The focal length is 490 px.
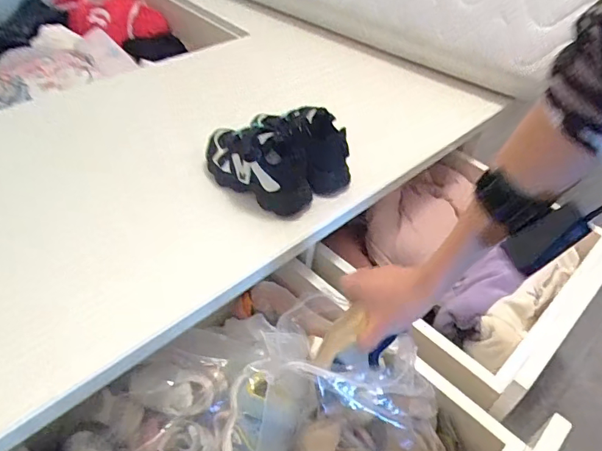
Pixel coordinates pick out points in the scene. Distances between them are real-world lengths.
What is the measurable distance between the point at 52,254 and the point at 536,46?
977 mm

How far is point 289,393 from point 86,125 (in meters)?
0.595

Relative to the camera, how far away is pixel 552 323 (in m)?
0.711

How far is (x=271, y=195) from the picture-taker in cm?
68.7

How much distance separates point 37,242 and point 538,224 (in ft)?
2.265

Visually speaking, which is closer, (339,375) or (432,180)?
(339,375)

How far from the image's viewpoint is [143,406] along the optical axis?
65.0 cm

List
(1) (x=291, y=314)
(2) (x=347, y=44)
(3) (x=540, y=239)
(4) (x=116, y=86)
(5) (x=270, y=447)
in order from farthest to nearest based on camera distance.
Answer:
(2) (x=347, y=44) > (4) (x=116, y=86) > (1) (x=291, y=314) > (5) (x=270, y=447) > (3) (x=540, y=239)

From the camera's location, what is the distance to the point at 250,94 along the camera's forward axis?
1337 mm

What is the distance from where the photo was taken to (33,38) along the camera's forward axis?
114.2 centimetres

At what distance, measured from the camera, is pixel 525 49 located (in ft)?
3.240

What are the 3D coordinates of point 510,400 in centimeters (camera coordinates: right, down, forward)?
(25.9, 21.7, 60.6)

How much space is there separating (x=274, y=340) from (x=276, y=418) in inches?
3.55

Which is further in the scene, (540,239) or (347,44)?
(347,44)

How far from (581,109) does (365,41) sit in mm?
833

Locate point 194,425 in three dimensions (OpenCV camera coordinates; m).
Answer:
(-0.130, 0.243, 0.598)

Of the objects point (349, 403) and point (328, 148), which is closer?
point (349, 403)

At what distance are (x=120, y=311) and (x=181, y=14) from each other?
0.773 m

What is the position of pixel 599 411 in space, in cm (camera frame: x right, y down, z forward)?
(63.2, 39.2, 103.6)

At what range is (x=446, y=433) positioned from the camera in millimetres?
632

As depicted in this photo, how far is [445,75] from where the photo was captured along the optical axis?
1.040 m

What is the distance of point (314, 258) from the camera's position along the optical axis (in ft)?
2.597

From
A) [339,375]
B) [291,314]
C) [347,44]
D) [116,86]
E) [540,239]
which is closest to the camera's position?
[540,239]
